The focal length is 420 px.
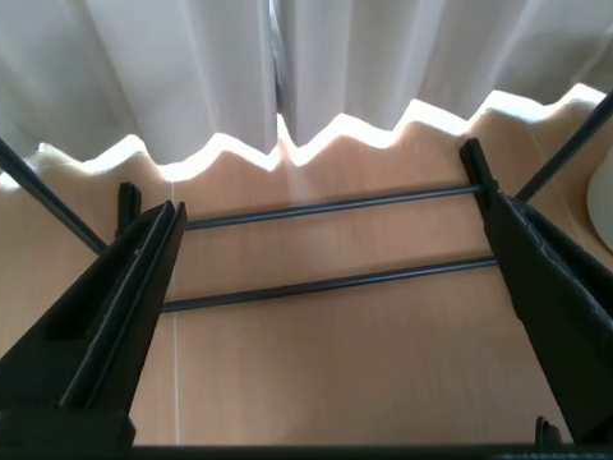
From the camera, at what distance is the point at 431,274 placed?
0.821 m

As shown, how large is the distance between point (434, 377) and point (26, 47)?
0.866 m

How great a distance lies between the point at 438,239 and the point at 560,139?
1.344ft

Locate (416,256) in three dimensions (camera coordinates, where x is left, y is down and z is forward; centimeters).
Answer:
(-22.3, 5.2, 84.2)

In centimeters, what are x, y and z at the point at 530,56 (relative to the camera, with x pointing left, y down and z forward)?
(-46.3, -35.8, 85.9)

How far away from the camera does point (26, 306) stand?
2.641 feet

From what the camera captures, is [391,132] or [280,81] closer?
[280,81]

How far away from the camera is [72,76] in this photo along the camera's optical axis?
2.338 feet

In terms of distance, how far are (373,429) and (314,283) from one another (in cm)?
27.6

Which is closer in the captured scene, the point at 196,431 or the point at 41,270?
the point at 196,431

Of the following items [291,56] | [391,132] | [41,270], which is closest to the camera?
[291,56]

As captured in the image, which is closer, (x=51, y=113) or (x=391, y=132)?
(x=51, y=113)

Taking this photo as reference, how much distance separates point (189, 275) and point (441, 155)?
2.000ft

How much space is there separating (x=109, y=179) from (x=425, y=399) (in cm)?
78.7

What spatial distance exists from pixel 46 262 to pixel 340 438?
0.667m

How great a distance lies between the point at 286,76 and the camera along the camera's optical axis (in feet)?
2.433

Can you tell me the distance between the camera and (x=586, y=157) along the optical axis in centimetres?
94.4

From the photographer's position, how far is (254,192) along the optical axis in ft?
2.985

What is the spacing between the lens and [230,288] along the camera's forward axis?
2.673 ft

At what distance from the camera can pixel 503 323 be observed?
784 millimetres

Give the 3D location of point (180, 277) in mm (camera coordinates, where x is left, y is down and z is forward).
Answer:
(247, 94, 824)

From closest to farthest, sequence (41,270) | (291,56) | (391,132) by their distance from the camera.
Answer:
(291,56), (41,270), (391,132)

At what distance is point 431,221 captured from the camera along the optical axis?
0.876 metres
